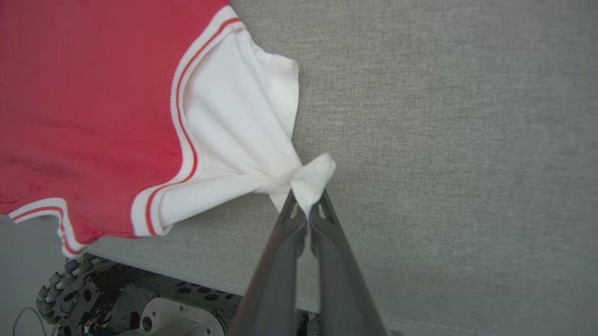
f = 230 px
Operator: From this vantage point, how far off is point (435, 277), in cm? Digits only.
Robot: 13.1
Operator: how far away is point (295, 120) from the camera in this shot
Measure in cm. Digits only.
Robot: 14.5
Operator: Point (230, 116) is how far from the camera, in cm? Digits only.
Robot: 14.3
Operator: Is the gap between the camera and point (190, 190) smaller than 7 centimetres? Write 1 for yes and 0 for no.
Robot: 0
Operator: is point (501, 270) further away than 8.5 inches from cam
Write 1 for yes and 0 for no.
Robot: 0
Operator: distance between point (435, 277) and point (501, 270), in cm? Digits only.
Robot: 3.5
